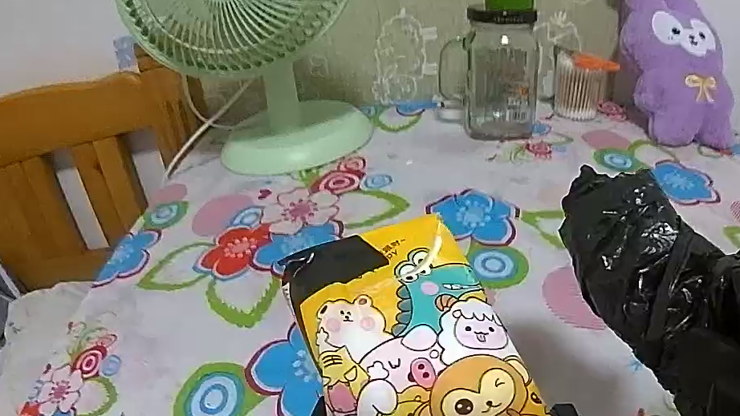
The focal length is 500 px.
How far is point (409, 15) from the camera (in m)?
0.545
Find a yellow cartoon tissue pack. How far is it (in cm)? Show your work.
Location: (420, 356)
Endpoints: (321, 393), (510, 340)
Size in the image = √((510 - 321)² + (393 - 340)²) = 196 px
Physical size ≈ 4.5 cm
Distance = focal length × physical size / size in the image = 500 × 4.5 / 196 = 11.5 cm
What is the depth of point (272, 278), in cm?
33.9
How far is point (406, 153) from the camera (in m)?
0.490
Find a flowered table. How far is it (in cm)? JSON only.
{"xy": [196, 365], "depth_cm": 27.5}
